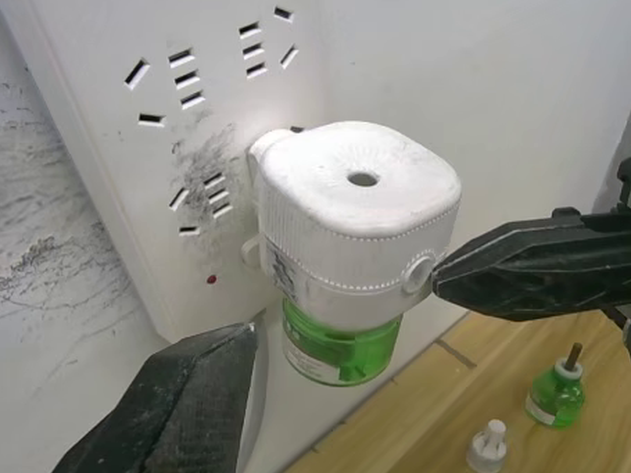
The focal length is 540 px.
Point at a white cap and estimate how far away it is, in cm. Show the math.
Location: (486, 448)
Edges: (472, 441), (506, 453)
Size in pixels = √((506 - 472)² + (453 - 441)²) = 36 px
Real size ≈ 2.5 cm
Distance from the camera = focal length · real size / size in pixels = 540 · 2.5 / 36 = 37.5 cm
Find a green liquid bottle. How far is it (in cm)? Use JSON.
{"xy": [333, 350], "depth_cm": 17.2}
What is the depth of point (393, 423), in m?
0.408
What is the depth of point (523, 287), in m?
0.152
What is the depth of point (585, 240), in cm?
15.5
